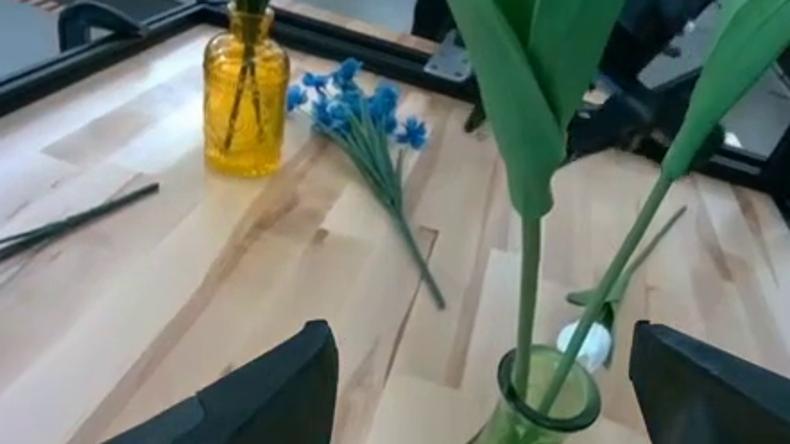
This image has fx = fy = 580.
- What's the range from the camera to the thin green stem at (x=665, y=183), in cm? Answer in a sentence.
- The camera is 18.0 cm from the thin green stem at (x=665, y=183).
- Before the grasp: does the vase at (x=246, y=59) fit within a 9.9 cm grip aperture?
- yes
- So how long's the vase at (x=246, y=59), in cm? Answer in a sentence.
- I make the vase at (x=246, y=59) about 12.5 cm.
